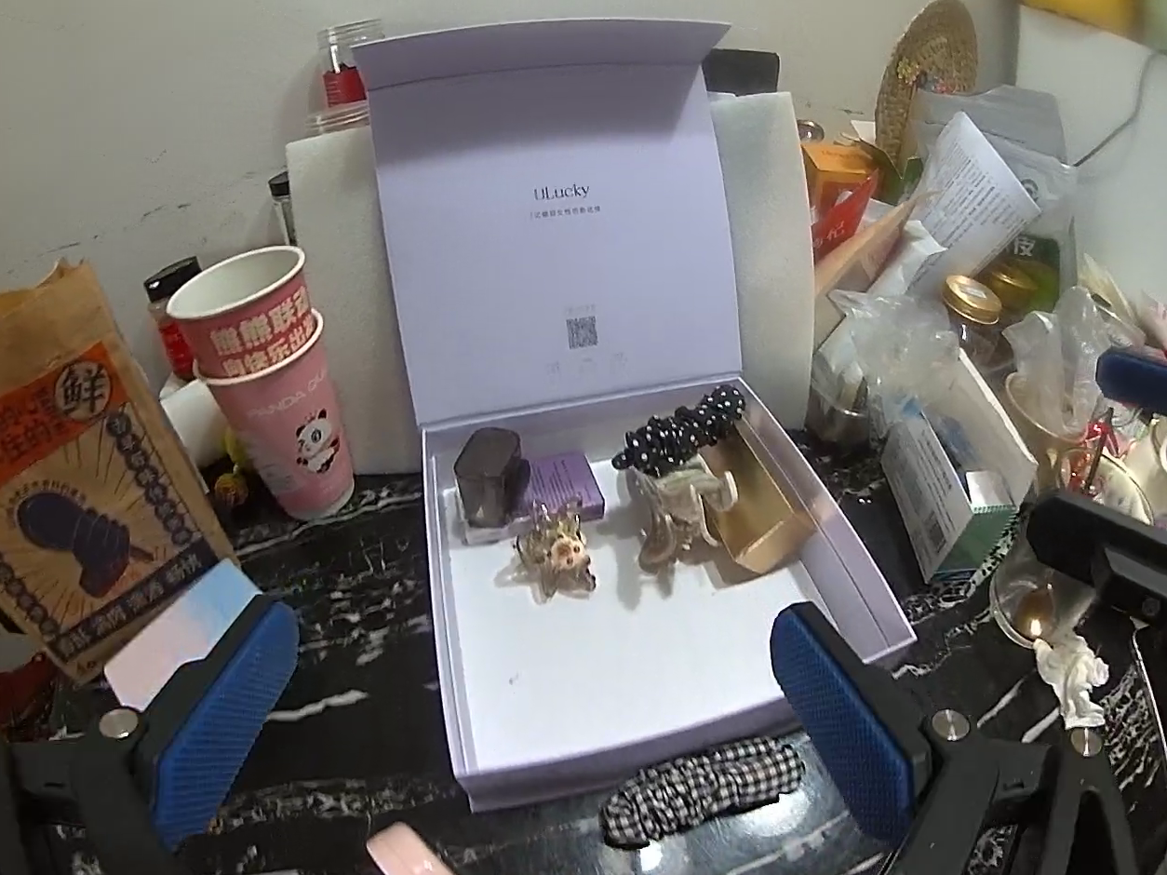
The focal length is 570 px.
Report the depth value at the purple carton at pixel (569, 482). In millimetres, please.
372 mm
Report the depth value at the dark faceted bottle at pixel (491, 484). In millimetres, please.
326 mm
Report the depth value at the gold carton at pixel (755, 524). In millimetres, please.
302 mm
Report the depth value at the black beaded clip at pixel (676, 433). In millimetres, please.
311 mm
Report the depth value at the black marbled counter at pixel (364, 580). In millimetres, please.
348 mm
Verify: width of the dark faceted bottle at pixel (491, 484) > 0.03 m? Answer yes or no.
yes
